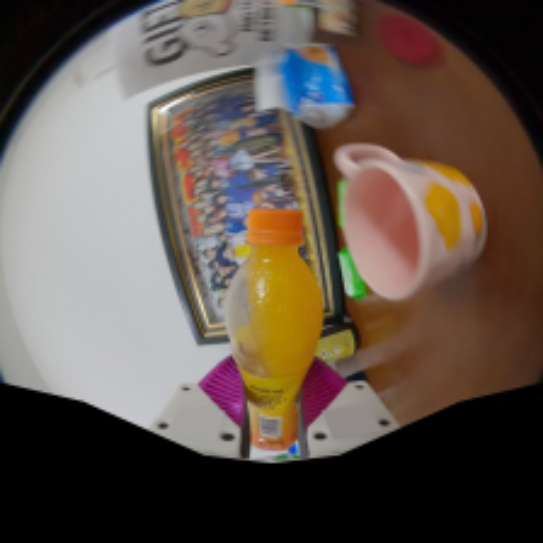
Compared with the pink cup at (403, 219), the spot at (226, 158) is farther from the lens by 0.214 metres.
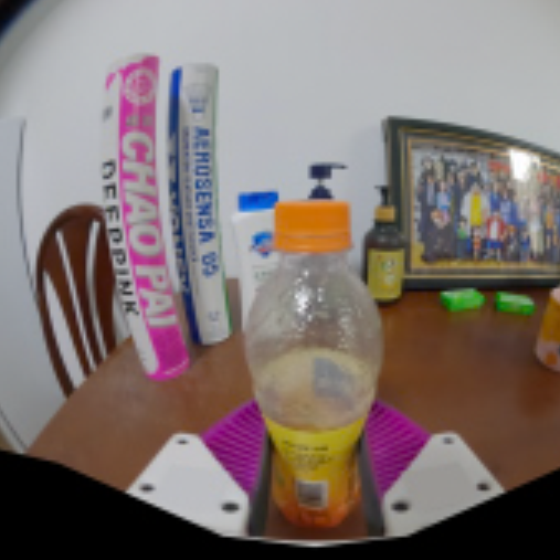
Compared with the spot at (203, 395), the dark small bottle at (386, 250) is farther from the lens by 0.143 metres.
